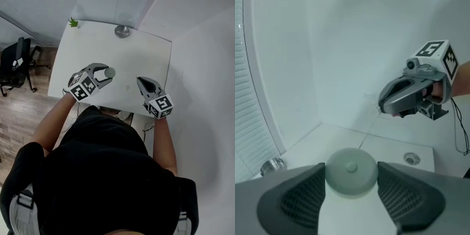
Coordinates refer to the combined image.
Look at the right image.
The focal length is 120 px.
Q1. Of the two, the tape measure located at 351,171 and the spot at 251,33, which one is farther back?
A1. That would be the spot at 251,33.

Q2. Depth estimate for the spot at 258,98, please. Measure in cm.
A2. That's 34.9 cm.

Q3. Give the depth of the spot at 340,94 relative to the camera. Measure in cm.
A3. Close to 56.0 cm.

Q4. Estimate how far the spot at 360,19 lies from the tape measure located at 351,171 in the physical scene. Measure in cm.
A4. My estimate is 49.8 cm.

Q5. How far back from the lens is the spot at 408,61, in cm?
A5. The spot at 408,61 sits about 22.6 cm away.

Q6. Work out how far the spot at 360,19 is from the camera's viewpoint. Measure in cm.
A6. It's roughly 35.8 cm from the lens.

